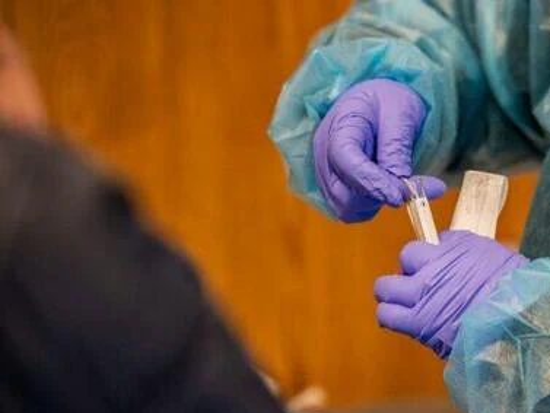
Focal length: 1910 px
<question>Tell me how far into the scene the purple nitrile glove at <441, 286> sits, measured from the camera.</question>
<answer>About 1.53m</answer>
